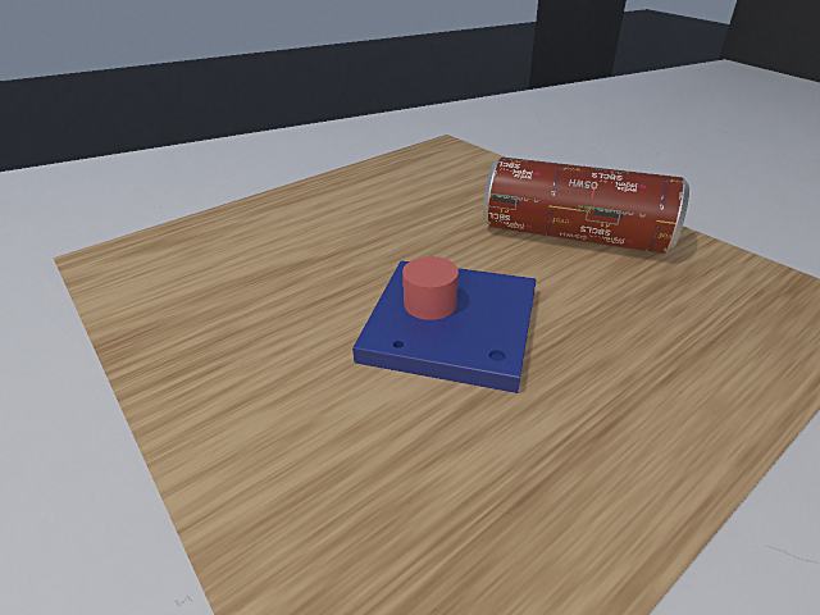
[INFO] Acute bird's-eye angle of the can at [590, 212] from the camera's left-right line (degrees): 21°
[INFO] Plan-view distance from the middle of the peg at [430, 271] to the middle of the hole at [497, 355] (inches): 2 inches
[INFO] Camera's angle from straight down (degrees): 52°
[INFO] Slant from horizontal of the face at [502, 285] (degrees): 0°
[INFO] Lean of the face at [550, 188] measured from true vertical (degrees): 42°
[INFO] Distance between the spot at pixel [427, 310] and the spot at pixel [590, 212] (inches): 6 inches
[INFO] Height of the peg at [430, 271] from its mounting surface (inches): 1 inch
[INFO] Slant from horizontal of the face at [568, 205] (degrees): 69°
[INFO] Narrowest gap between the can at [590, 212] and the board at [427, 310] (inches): 2 inches
